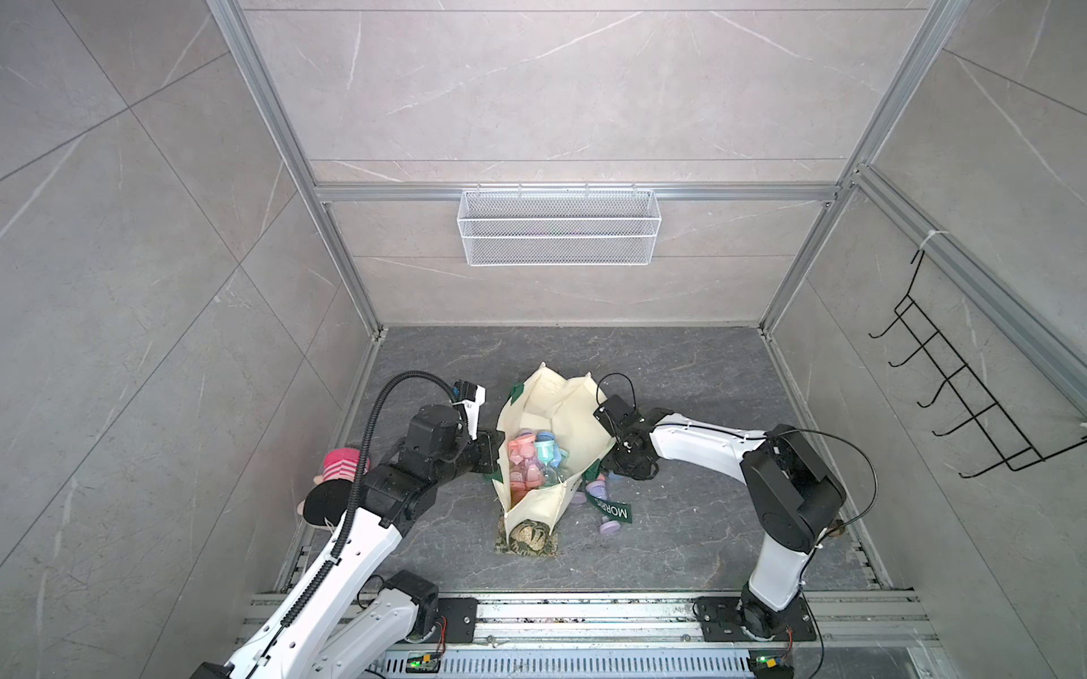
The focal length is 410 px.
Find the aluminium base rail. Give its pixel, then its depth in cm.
(523, 635), 74.3 cm
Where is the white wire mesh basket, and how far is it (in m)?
(599, 234), 0.956 m
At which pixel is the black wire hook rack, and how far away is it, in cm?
(1018, 451), 59.4 cm
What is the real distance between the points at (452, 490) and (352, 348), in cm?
53.9
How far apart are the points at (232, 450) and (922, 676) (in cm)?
125.5
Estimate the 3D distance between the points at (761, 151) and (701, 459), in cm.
70.4
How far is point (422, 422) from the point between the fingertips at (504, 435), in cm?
23.7
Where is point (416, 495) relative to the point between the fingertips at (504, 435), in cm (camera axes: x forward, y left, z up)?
-24.0, 8.0, -3.1
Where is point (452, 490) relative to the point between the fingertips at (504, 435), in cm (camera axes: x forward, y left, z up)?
16.5, 13.5, -15.2
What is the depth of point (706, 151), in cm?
88.4
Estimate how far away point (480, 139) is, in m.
0.861
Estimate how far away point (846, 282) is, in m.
0.966
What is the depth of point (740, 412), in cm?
105.0
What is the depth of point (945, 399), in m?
0.722
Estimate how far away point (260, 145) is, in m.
0.812
